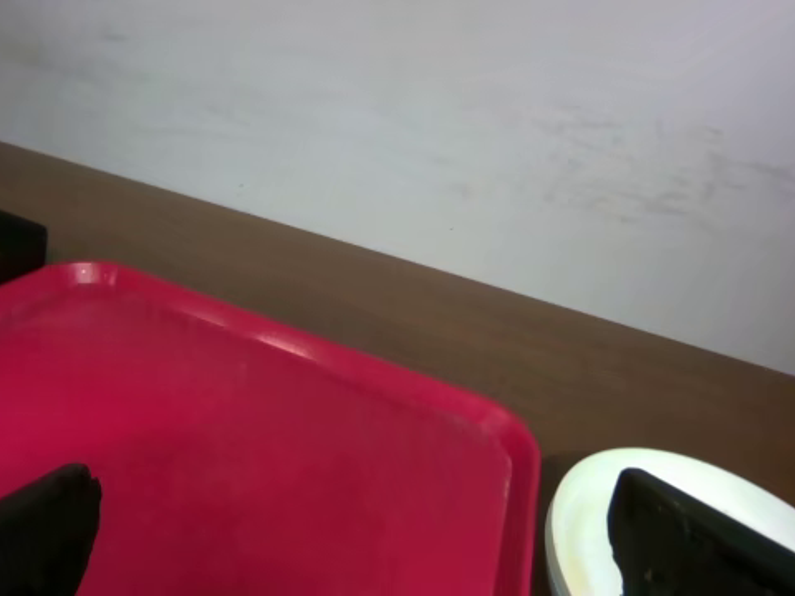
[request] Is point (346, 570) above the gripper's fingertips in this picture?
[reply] no
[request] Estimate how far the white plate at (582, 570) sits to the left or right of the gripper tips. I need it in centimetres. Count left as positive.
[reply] -12.4
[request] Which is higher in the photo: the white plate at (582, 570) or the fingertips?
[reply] the fingertips
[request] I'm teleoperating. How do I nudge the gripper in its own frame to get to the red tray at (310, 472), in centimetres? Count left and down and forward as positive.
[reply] (+2.6, +16.0, +17.8)
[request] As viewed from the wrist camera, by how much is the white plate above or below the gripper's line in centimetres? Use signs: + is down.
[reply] +18.3
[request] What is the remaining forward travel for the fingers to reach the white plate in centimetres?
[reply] 13.0
